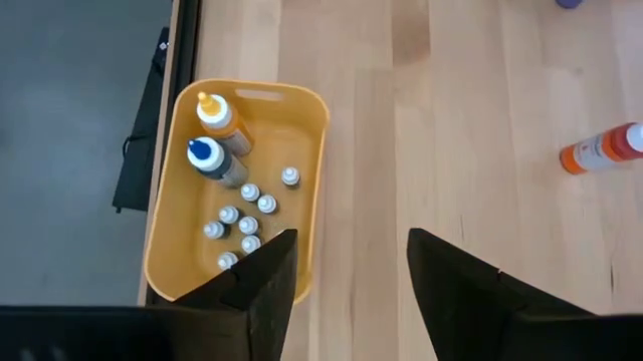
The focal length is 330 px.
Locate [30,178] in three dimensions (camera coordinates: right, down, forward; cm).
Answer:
(-109.8, -1.7, 120.2)

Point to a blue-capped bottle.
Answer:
(213, 161)

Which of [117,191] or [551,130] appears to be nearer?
[551,130]

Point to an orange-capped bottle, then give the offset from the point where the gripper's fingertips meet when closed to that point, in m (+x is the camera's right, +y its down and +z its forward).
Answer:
(221,117), offset (-0.100, -0.076, 0.173)

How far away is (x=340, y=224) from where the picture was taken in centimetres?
36.1

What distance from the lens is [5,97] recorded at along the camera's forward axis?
4.157 feet

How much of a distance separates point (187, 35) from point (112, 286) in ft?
3.539

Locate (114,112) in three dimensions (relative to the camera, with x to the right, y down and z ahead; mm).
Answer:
(-821, -277, 1256)

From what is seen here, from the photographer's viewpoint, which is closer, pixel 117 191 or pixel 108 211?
pixel 117 191

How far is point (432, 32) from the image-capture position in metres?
0.407

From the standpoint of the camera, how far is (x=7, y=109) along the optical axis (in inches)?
49.46

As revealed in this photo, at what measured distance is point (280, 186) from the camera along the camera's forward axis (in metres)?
0.364

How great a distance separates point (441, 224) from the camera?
363 mm

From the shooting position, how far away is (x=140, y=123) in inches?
29.33

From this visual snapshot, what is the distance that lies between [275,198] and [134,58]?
1292mm

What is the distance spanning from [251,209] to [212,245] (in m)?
0.056

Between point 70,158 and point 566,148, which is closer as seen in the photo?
point 566,148

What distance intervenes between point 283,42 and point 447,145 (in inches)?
9.26

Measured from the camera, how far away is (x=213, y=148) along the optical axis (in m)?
0.274
